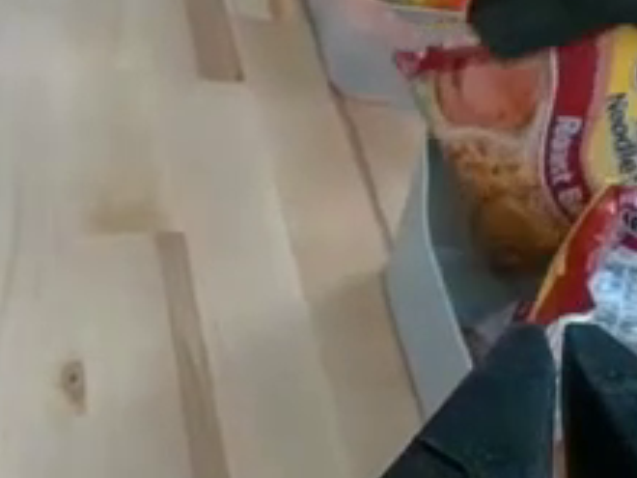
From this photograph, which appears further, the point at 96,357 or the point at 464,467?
the point at 96,357

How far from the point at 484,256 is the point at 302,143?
0.127 m

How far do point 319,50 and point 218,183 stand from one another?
0.392 feet

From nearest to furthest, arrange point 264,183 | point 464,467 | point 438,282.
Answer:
1. point 464,467
2. point 438,282
3. point 264,183

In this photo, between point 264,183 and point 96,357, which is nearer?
point 96,357

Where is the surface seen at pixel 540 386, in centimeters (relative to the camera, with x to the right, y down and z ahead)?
(2.1, 1.4, 8.6)

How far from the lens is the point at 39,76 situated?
1.481ft

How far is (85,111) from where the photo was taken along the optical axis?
17.50 inches

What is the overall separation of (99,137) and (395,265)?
0.465ft

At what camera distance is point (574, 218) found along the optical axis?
13.30 inches

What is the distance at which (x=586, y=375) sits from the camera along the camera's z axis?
0.291ft

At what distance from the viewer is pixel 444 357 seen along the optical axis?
13.67 inches

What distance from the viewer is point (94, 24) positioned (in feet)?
1.586

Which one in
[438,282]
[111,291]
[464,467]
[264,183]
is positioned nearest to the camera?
[464,467]

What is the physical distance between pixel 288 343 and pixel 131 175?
0.104 meters

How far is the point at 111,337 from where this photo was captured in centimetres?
36.9

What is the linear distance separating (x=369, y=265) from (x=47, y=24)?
19.4cm

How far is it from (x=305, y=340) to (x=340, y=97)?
0.515 ft

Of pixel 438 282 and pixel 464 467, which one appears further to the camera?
pixel 438 282

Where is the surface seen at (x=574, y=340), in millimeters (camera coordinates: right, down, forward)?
(28, 11, 99)

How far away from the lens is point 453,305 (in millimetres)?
374

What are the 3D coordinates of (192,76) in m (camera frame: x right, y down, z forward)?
(-0.059, -0.079, 0.477)

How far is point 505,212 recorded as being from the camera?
35.4 cm
